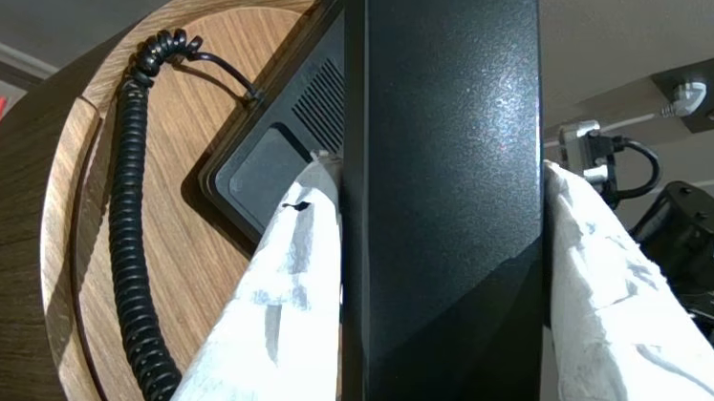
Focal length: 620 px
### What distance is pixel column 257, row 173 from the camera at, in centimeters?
38.8 centimeters

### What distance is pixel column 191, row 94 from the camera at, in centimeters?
39.8 centimeters

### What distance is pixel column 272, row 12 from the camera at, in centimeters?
46.2 centimeters

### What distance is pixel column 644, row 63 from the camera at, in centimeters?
73.1 centimeters

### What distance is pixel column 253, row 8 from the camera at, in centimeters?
45.1 centimeters

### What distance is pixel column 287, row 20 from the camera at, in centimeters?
46.9 centimeters

